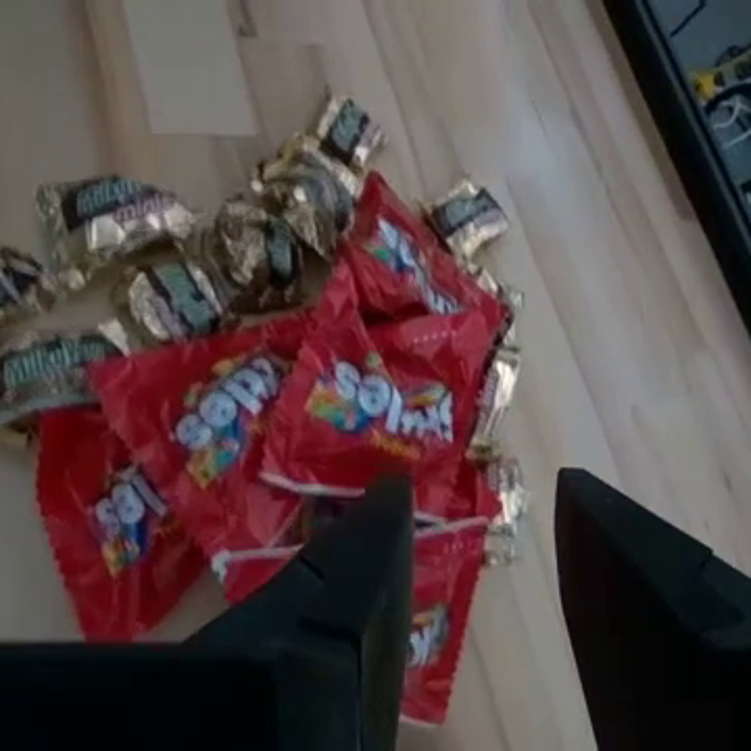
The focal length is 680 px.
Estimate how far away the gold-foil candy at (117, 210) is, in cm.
21.8
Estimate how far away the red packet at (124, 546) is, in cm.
19.1
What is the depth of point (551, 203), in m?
0.337
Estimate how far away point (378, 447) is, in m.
0.193
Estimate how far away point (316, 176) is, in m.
0.251
